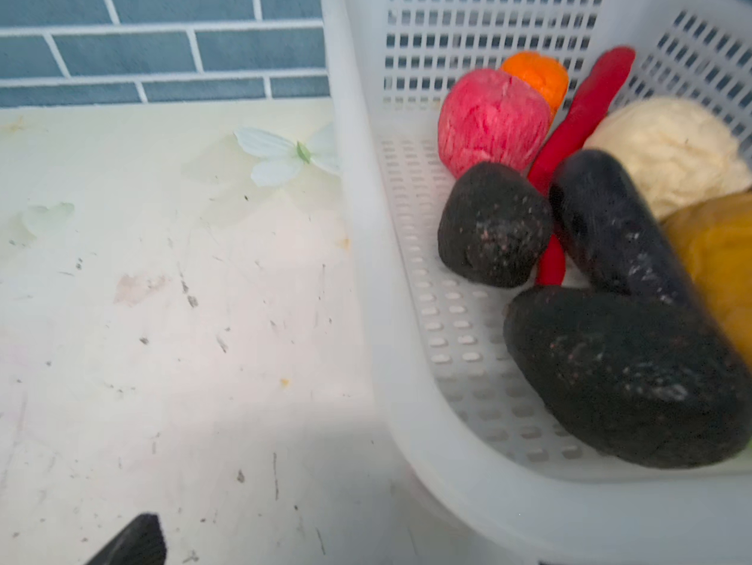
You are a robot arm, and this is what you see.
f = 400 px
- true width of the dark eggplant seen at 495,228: 56 millimetres
